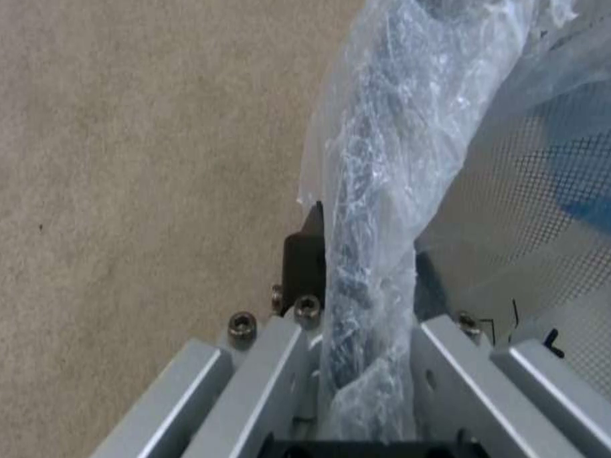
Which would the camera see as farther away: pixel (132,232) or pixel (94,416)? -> Pixel (132,232)
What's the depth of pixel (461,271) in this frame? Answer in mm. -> 275 mm
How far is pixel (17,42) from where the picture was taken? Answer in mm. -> 457 mm
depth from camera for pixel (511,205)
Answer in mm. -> 232 mm
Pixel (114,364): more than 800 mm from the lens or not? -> No
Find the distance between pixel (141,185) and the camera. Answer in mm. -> 407 mm
